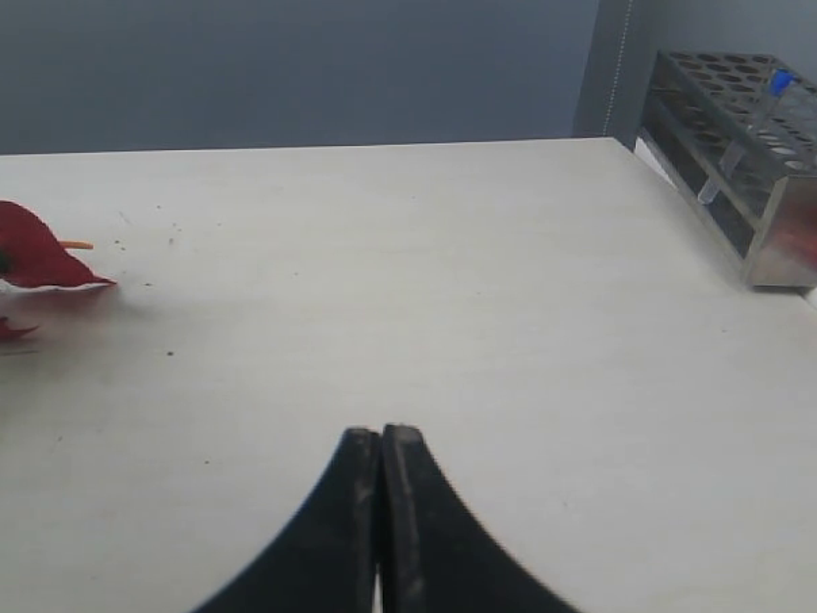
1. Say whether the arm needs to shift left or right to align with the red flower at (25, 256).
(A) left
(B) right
(A) left
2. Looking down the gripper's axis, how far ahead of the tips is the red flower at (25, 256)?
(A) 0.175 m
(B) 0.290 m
(B) 0.290 m
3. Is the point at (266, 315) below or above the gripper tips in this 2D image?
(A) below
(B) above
(B) above
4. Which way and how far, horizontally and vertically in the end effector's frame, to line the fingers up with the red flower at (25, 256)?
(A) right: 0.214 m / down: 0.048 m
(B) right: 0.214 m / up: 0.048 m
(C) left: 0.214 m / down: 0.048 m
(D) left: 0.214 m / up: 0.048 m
(C) left: 0.214 m / down: 0.048 m
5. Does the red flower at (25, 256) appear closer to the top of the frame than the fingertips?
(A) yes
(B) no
(A) yes
